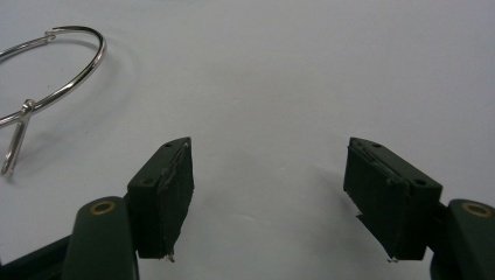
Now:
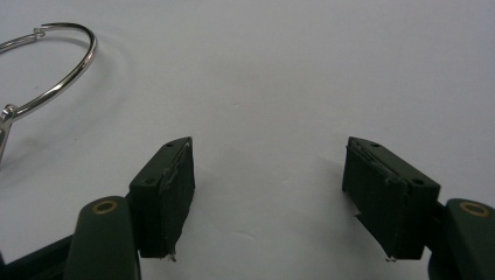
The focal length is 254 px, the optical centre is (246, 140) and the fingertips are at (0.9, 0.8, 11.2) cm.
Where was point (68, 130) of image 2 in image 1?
[79, 124]
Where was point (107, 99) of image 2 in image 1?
[115, 96]
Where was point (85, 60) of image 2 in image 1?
[95, 60]
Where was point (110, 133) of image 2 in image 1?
[119, 127]
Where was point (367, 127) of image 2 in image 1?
[363, 128]
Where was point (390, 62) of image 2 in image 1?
[382, 62]
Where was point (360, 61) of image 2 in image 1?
[353, 61]
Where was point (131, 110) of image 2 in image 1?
[138, 106]
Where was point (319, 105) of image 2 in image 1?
[315, 106]
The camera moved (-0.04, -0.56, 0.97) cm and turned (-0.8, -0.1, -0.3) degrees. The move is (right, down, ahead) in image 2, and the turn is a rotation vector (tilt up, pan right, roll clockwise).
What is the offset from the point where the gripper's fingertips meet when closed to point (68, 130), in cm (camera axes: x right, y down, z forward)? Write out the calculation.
In image 1: (79, 124)
Lens distortion: small
Without the rotation = (79, 124) rotated by (0.8, 0.1, 0.3) degrees = (80, 120)
Shift in x = 80 - 68 = 12 px
Pixels from centre = 80 - 246 = -166 px
Depth = (focal length · move right - pixels from centre · move ahead) / shift = (254 · (-0.04) - (-166) · 0.97) / 12 = (-10.16 - (-161.02)) / 12 = 150.86 / 12 = 12.6 cm
Right of the camera = (x - centre x) · depth / focal length = (68 - 246) · 12.6 / 254 = -8.8 cm
Down from the camera = (y - centre y) · depth / focal length = (130 - 140) · 12.6 / 254 = -0.5 cm
From the fingertips = (right, down, depth) - fingertips = (-8.8, -0.5, 12.6) - (0.9, 0.8, 11.2) = (-9.7, -1.3, 1.4) cm
If I closed now, would that point be between the fingertips? no
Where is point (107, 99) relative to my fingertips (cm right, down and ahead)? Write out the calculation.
In image 1: (115, 96)
Lens distortion: small
Without the rotation = (115, 96) rotated by (0.8, 0.1, 0.3) degrees = (115, 92)
Shift in x = 115 - 107 = 8 px, too small to triangulate
Depth ≈ 13.2 cm
Right of the camera = (x - centre x) · depth / focal length = (107 - 246) · 13.2 / 254 = -7.2 cm
Down from the camera = (y - centre y) · depth / focal length = (99 - 140) · 13.2 / 254 = -2.1 cm
From the fingertips = (right, down, depth) - fingertips = (-7.2, -2.1, 13.2) - (0.9, 0.8, 11.2) = (-8.1, -2.9, 2.0) cm
If I closed now, would that point be between the fingertips? no
